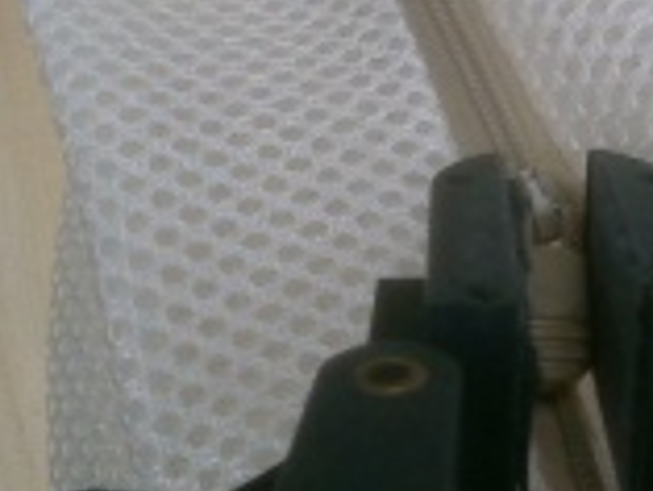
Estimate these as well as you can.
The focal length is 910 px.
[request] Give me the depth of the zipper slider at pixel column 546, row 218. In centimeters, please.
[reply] 9.4 centimeters
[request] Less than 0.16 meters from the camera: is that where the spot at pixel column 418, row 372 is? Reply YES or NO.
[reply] YES
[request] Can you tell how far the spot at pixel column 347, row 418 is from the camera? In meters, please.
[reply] 0.063 meters
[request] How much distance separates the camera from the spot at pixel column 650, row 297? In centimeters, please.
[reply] 7.0 centimeters
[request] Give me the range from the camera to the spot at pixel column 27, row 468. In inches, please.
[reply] 5.9 inches
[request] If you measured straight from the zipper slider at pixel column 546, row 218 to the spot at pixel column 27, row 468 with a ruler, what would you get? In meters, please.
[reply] 0.097 meters
